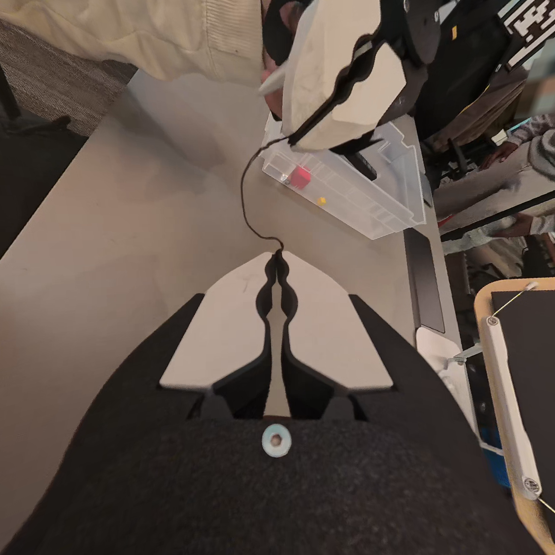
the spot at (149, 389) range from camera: 0.063 meters.
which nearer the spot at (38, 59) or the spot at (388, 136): The spot at (388, 136).
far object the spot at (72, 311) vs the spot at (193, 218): The spot at (193, 218).
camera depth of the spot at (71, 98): 0.928 meters.
